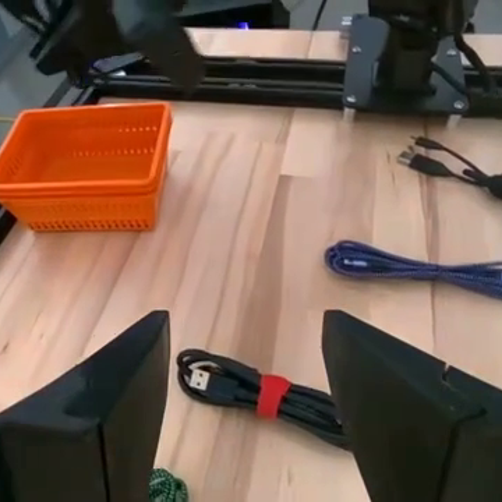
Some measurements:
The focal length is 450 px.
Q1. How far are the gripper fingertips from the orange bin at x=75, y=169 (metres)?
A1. 0.408

